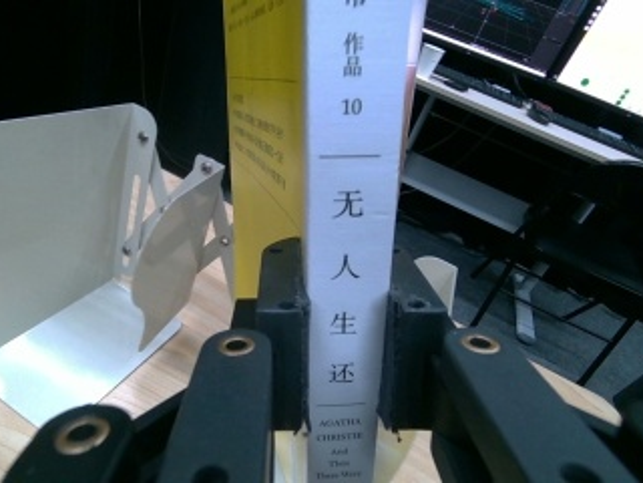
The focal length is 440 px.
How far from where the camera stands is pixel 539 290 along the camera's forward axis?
83.66 inches

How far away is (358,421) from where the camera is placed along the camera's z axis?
88 millimetres

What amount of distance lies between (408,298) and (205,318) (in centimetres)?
34.4

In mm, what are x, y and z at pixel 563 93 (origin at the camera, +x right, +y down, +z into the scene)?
(894, -548, 1671)

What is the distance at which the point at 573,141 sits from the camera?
1.385 metres

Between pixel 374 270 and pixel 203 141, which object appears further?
pixel 203 141

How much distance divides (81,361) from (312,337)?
0.302m

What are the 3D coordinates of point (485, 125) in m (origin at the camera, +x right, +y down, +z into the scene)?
(0.662, -0.470, 1.817)

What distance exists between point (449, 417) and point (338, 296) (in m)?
0.026

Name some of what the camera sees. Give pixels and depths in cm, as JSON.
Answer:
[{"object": "book", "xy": [350, 182], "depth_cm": 7.2}]

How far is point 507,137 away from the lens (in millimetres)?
1811

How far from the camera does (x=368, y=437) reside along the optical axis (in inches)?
3.52

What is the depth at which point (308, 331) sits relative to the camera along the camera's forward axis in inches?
3.16

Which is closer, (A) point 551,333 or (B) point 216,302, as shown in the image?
(B) point 216,302

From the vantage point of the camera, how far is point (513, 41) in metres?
1.673

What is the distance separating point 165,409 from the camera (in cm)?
6.6

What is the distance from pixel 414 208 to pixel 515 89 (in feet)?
2.595

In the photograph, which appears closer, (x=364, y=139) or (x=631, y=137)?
(x=364, y=139)
